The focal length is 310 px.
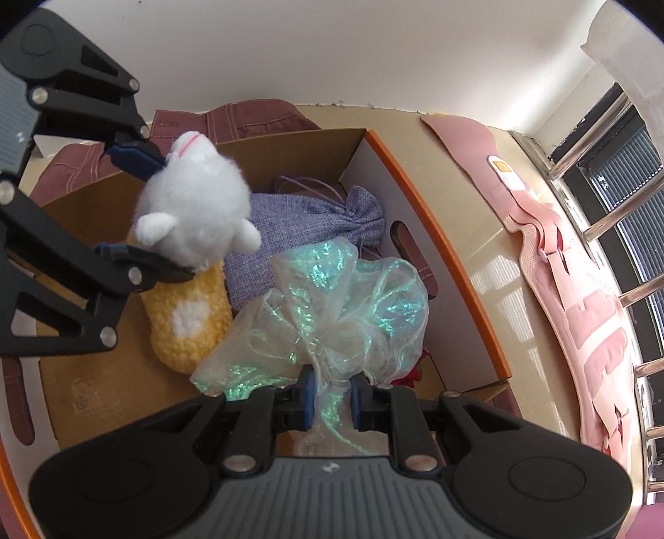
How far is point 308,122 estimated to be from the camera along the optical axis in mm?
298

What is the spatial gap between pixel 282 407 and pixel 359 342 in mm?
52

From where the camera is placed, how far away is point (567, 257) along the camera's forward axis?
0.353 meters

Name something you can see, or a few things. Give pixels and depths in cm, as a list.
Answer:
- woven purple pouch (307,224): 20.9 cm

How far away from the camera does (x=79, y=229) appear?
17.4cm

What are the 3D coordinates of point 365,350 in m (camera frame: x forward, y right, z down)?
(0.132, 0.014, 0.022)

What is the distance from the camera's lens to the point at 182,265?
125mm

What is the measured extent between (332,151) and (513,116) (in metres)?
0.469

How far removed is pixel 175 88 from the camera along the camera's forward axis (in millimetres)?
255

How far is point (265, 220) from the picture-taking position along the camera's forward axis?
0.689ft

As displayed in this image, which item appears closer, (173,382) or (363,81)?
(173,382)

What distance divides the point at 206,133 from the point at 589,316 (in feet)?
1.772

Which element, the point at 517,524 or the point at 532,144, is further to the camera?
the point at 532,144

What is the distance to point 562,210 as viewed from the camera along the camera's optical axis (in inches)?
16.51

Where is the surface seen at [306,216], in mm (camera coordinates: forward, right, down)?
(212, -18, -58)

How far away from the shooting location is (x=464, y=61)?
0.316 meters

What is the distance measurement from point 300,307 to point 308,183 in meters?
0.153

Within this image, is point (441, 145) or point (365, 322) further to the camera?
point (441, 145)
